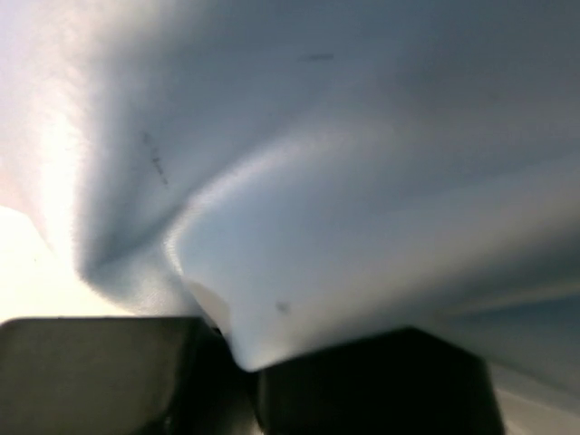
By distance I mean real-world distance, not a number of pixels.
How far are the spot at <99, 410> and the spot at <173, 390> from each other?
7 millimetres
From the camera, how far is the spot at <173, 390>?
34 millimetres
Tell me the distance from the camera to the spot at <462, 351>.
31 millimetres
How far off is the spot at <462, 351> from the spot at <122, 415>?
29 millimetres
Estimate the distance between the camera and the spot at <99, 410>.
28 millimetres
